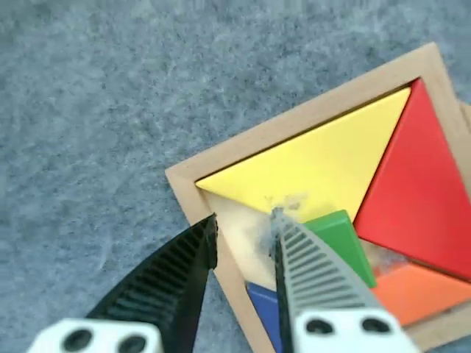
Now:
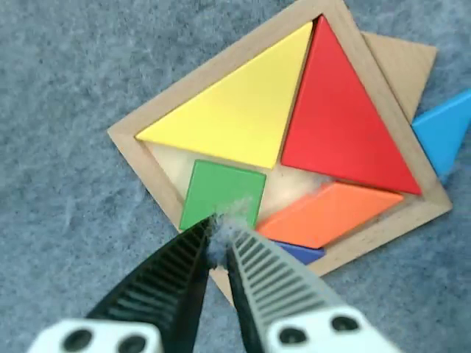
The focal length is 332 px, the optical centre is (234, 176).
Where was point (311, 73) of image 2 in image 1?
[401, 138]
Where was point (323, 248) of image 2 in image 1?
hidden
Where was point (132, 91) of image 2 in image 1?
[197, 131]
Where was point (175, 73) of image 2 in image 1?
[246, 118]
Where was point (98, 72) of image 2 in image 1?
[164, 106]
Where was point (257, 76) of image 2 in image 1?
[340, 134]
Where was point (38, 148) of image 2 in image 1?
[82, 178]
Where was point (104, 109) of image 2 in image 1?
[162, 147]
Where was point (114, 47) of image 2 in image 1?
[185, 82]
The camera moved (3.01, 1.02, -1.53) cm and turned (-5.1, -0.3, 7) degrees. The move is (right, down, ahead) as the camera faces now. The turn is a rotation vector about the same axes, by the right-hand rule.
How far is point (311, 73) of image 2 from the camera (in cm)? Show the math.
Same point in image 1: (401, 138)
Lens distortion: small
Without the rotation = (401, 138) rotated by (5.1, 0.3, -7) degrees = (398, 87)
Disparity in x = 398 - 311 = 87 px
Pixels from centre = 398 - 234 = 164 px
Depth = (focal length · move right - pixels from centre · move ahead) / disparity = (332 · 3.01 - 164 · (-1.53)) / 87 = (999.32 - (-250.92)) / 87 = 1250.24 / 87 = 14.4 cm
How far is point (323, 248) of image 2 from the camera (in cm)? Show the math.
Same point in image 1: hidden, so can't triangulate
Depth ≈ 16.9 cm
